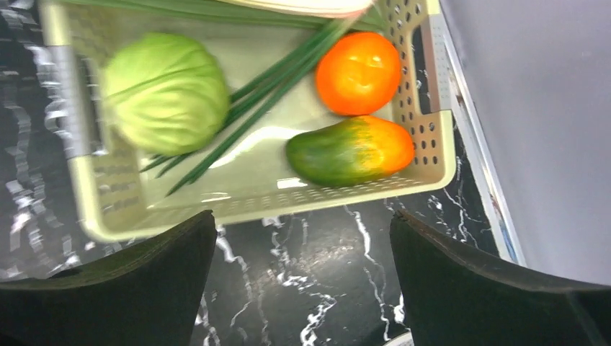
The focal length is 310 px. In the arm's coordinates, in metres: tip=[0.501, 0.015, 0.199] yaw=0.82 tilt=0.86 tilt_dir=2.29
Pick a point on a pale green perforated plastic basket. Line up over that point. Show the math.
Pale green perforated plastic basket: pixel (251, 189)
Spot straight below the gripper: (283, 193)
Error right in the picture ≈ -0.031 m
Error up in the picture ≈ 0.002 m
Picture right, in the arm's axes = (cos(yaw), sin(yaw)) = (cos(0.82), sin(0.82)) = (0.682, 0.731)
Picture up, in the arm's axes = (-sin(yaw), cos(yaw)) = (-0.731, 0.682)
Move = error right * picture right + error up * picture up = -0.031 * (0.682, 0.731) + 0.002 * (-0.731, 0.682) = (-0.023, -0.021) m
New position = tip + move = (0.501, 0.015) + (-0.023, -0.021) = (0.478, -0.006) m
Distance to move = sqrt((-0.023)^2 + (-0.021)^2) = 0.031 m
Lined up before moving (within 0.02 m)? 0.031 >= 0.02, so no
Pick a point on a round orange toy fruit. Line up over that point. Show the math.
Round orange toy fruit: pixel (359, 66)
Spot straight below the gripper: (283, 193)
Error right in the picture ≈ 0.067 m
Error up in the picture ≈ 0.113 m
Picture right, in the arm's axes = (cos(yaw), sin(yaw)) = (cos(0.82), sin(0.82)) = (0.682, 0.731)
Picture up, in the arm's axes = (-sin(yaw), cos(yaw)) = (-0.731, 0.682)
Move = error right * picture right + error up * picture up = 0.067 * (0.682, 0.731) + 0.113 * (-0.731, 0.682) = (-0.037, 0.126) m
New position = tip + move = (0.501, 0.015) + (-0.037, 0.126) = (0.464, 0.141) m
Distance to move = sqrt((-0.037)^2 + 0.126^2) = 0.131 m
Lined up before moving (within 0.02 m)? 0.131 >= 0.02, so no
